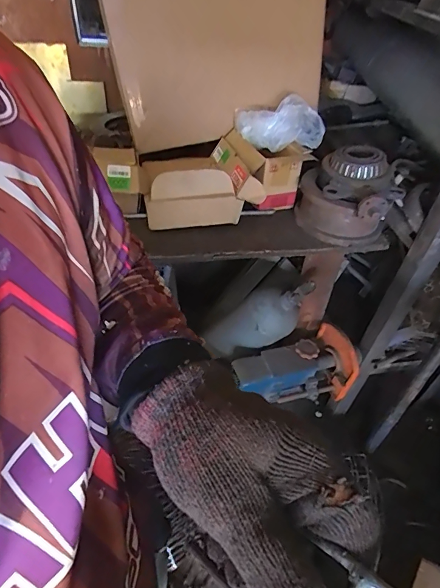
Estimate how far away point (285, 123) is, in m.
0.944
